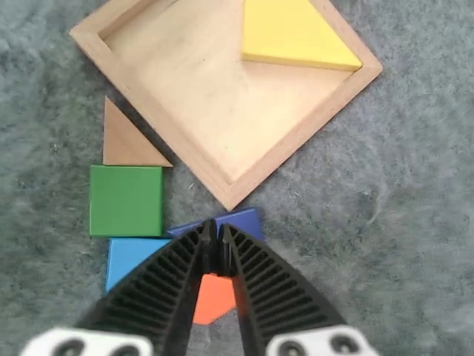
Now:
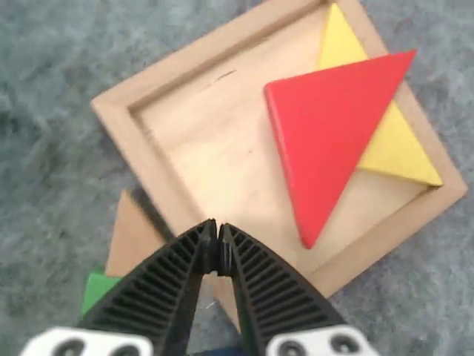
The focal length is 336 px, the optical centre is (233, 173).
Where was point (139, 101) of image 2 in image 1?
[107, 29]
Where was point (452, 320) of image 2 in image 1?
[389, 176]
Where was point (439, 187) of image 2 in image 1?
[360, 68]
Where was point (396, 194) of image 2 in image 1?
[328, 81]
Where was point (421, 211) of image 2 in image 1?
[348, 89]
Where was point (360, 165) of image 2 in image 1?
[293, 59]
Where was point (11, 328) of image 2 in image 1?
[35, 220]
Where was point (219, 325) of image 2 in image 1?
[200, 200]
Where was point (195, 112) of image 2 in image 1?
[154, 34]
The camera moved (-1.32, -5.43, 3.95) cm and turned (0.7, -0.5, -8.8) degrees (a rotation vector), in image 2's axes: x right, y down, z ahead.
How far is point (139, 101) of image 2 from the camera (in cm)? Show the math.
Same point in image 1: (107, 29)
Lens distortion: small
Without the rotation = (107, 29) rotated by (-0.7, 0.5, 8.8) degrees = (134, 17)
Shift in y = 17 − 101 = -84 px
Pixels from centre = 17 − 173 = -156 px
Depth = (focal length × move down − pixels from centre × move ahead) / shift = (336 × (-5.43) − (-156) × 3.95) / (-84) = (-1824.48 − (-616.2)) / (-84) = -1208.28 / (-84) = 14.4 cm
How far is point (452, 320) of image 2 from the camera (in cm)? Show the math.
Same point in image 1: (389, 176)
Lens distortion: small
Without the rotation = (389, 176) rotated by (-0.7, 0.5, 8.8) degrees = (390, 204)
Shift in y = 204 − 320 = -116 px
Pixels from centre = 204 − 173 = 31 px
Depth = (focal length × move down − pixels from centre × move ahead) / shift = (336 × (-5.43) − 31 × 3.95) / (-116) = (-1824.48 − 122.45) / (-116) = -1946.93 / (-116) = 16.8 cm
